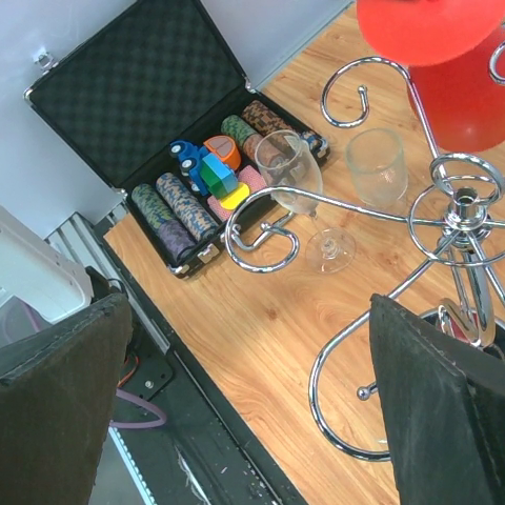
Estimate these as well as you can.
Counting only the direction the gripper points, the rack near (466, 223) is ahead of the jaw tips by 7.0 centimeters.
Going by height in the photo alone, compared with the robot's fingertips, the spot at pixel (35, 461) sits lower.
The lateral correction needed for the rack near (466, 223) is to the right.
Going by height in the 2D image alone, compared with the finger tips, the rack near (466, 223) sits higher.
